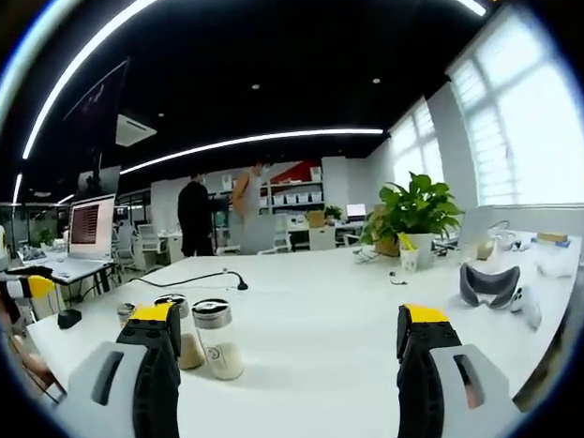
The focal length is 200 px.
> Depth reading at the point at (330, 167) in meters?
5.33 metres
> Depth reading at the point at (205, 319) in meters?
0.21 metres
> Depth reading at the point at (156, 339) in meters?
0.05 metres
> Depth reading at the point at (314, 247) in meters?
2.94 metres
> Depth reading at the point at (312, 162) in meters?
5.36 metres
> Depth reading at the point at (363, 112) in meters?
3.10 metres
